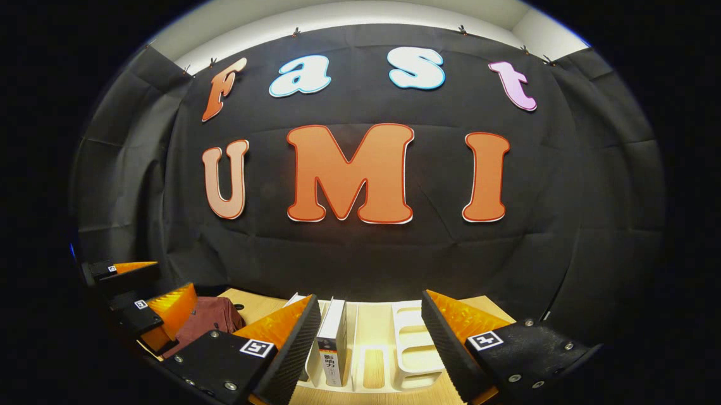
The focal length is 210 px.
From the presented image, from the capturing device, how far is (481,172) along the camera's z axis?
19.33 inches

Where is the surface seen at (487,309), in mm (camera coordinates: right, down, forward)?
(444, 421, 513)

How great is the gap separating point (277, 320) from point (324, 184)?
1.564 ft

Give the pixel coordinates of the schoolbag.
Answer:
(206,319)

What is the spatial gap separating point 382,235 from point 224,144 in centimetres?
65.5

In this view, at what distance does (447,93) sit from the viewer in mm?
491

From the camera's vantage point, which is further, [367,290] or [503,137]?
[367,290]

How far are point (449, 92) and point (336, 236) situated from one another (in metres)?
0.605

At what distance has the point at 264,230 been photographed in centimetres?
60.6

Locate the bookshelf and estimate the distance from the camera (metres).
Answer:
(415, 354), 0.255 metres

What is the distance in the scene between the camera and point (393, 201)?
0.530m

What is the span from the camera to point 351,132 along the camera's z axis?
529 mm

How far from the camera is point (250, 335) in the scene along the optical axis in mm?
75

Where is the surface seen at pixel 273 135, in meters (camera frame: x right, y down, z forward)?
(-0.272, -0.239, 0.564)

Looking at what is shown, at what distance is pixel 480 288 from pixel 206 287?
1.051 metres

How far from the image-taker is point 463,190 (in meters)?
0.506

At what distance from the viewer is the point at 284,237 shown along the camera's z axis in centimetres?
60.1
